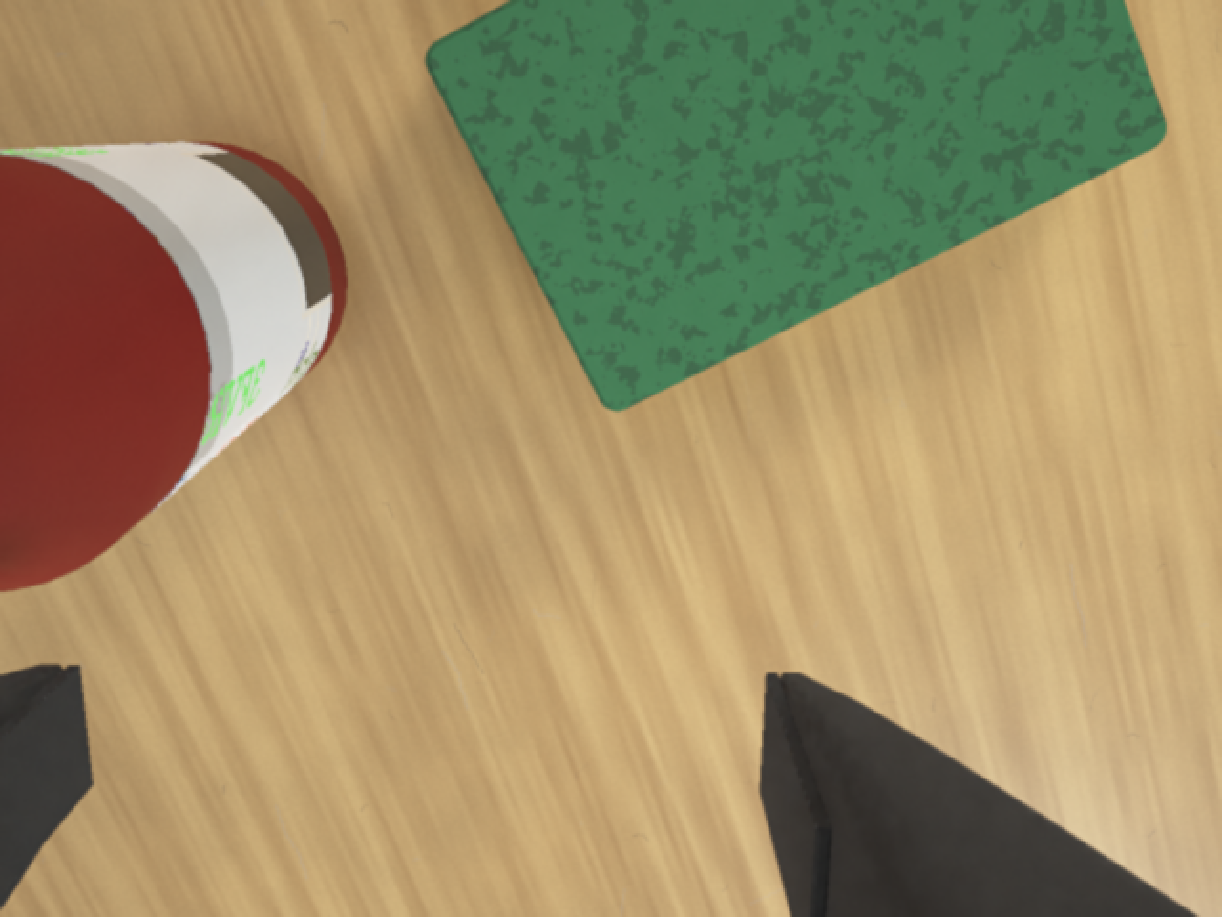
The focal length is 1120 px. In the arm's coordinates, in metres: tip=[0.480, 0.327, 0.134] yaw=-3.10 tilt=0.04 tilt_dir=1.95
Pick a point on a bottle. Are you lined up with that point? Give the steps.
Bottle: pixel (144, 329)
Where the gripper would land: (505, 431)
Offset right in the picture ~ -0.033 m
Offset up in the picture ~ 0.039 m
Picture right, in the arm's axes = (cos(yaw), sin(yaw)) = (cos(-3.10), sin(-3.10)) = (-0.999, -0.042)
Picture up, in the arm's axes = (-sin(yaw), cos(yaw)) = (0.042, -0.999)
Move = offset right * picture right + offset up * picture up = -0.033 * (-0.999, -0.042) + 0.039 * (0.042, -0.999) = (0.035, -0.038) m
New position = tip + move = (0.480, 0.327) + (0.035, -0.038) = (0.515, 0.289) m
Distance to move = sqrt(0.035**2 + (-0.038)**2) = 0.052 m
Lined up (within 0.02 m)? 0.052 >= 0.02, so no
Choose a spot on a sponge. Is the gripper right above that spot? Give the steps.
Sponge: pixel (772, 151)
Where the gripper would land: (505, 431)
Offset right in the picture ~ 0.049 m
Offset up in the picture ~ 0.059 m
Picture right, in the arm's axes = (cos(yaw), sin(yaw)) = (cos(-3.10), sin(-3.10)) = (-0.999, -0.042)
Picture up, in the arm's axes = (-sin(yaw), cos(yaw)) = (0.042, -0.999)
Move = offset right * picture right + offset up * picture up = 0.049 * (-0.999, -0.042) + 0.059 * (0.042, -0.999) = (-0.046, -0.061) m
New position = tip + move = (0.480, 0.327) + (-0.046, -0.061) = (0.434, 0.266) m
Distance to move = sqrt((-0.046)**2 + (-0.061)**2) = 0.076 m
Lined up (within 0.02 m)? 0.076 >= 0.02, so no
